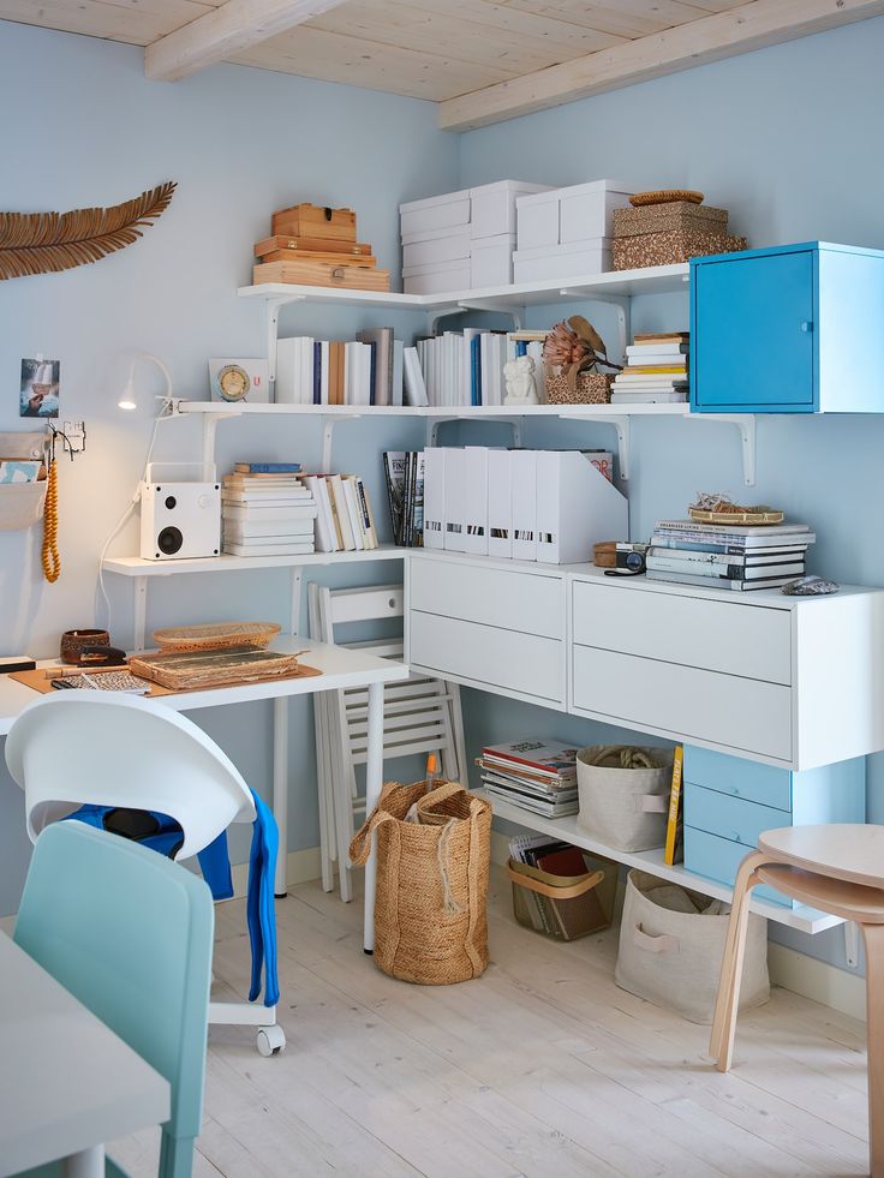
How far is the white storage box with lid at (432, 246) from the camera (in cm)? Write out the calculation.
Edge pixels: (402, 252), (470, 241)
True size: about 21.5 cm
Size in the image = sqrt((470 - 402)^2 + (252 - 241)^2) = 69 px
Focal length: about 1230 px
Depth = focal length * true size / size in the image = 1230 * 21.5 / 69 = 383.3 cm
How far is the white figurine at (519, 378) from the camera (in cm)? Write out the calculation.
Edge pixels: (521, 355), (521, 406)
True size: about 14.5 cm
Size in the image = 406 - 355 = 51 px
Depth = focal length * true size / size in the image = 1230 * 14.5 / 51 = 349.7 cm
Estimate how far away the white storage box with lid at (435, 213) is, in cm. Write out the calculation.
Edge pixels: (399, 224), (470, 209)
True size: about 22.4 cm
Size in the image = sqrt((470 - 399)^2 + (224 - 209)^2) = 73 px
Depth = focal length * true size / size in the image = 1230 * 22.4 / 73 = 377.4 cm
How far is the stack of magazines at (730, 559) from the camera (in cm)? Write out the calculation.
Edge pixels: (645, 552), (806, 558)
True size: about 37.7 cm
Size in the image = sqrt((806 - 645)^2 + (558 - 552)^2) = 161 px
Depth = focal length * true size / size in the image = 1230 * 37.7 / 161 = 288.0 cm
